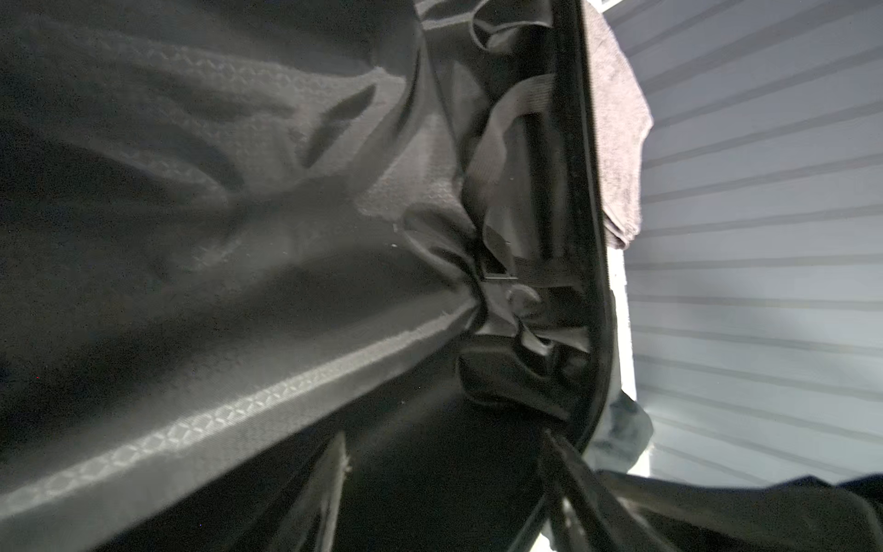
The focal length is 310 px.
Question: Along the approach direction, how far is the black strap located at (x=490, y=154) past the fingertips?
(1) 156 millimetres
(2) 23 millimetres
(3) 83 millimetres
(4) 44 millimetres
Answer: (1)

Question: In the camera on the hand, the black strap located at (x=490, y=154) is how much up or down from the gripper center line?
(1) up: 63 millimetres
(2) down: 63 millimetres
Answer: (1)

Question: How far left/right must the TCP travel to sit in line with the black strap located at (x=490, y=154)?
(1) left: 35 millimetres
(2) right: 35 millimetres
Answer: (2)

